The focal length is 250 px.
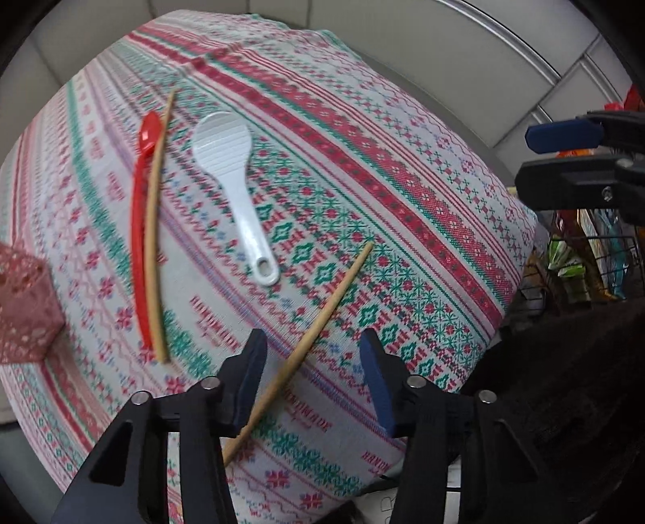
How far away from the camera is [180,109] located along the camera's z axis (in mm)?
162

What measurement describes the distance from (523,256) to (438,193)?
0.110m

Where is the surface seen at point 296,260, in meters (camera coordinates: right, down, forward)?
(-0.011, -0.007, 0.148)

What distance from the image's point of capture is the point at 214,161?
0.152 meters

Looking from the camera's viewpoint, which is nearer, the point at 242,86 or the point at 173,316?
the point at 173,316

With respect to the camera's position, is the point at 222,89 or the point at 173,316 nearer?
the point at 173,316

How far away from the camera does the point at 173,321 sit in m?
0.132

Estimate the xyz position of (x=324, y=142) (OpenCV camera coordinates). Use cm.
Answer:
(0.7, -9.7, 16.7)

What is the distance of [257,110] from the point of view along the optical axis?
167mm

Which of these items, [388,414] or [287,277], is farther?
[287,277]

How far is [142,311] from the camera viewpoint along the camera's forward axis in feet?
0.418

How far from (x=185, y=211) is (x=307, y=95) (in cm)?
14.1

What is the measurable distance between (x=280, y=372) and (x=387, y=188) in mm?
140

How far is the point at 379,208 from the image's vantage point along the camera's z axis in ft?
0.526

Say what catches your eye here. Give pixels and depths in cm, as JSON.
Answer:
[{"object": "red spoon", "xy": [139, 242], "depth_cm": 13.4}, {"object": "patterned tablecloth", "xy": [403, 169], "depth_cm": 17.0}, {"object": "loose wooden chopstick", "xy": [323, 315], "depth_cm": 14.0}, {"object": "white rice paddle", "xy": [230, 181], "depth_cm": 15.0}]

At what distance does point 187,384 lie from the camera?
12.5cm

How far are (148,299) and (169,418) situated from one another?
92mm

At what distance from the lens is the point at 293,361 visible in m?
0.134
